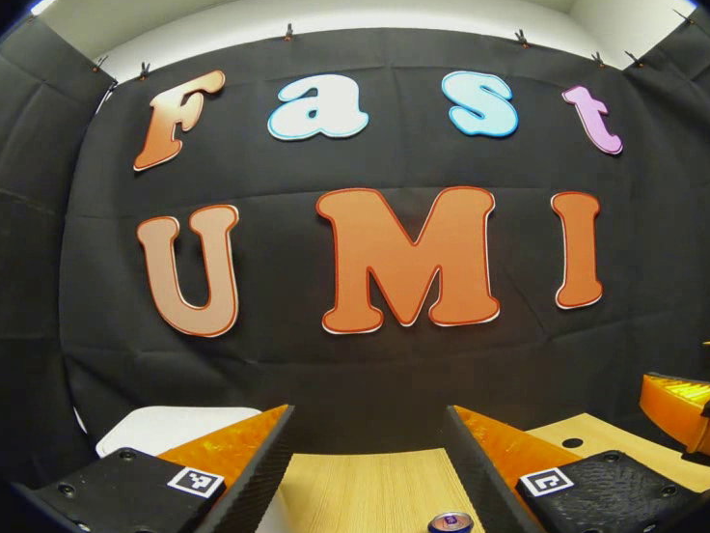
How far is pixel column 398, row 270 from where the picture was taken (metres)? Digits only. 0.630
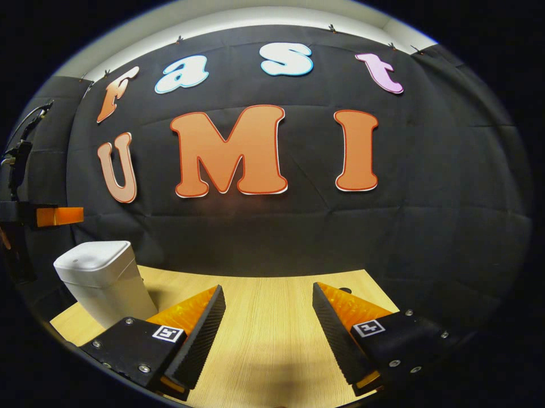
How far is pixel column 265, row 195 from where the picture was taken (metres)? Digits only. 0.534
